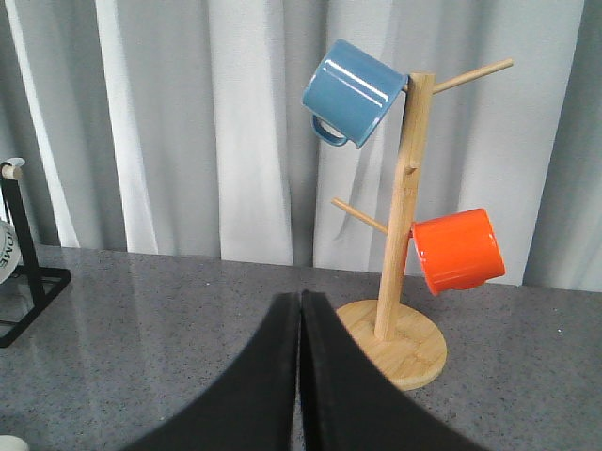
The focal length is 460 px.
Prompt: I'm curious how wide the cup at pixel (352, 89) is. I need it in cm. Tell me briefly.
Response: roughly 6.6 centimeters

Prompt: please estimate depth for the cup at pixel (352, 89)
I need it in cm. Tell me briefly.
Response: About 37.4 centimeters from the camera.

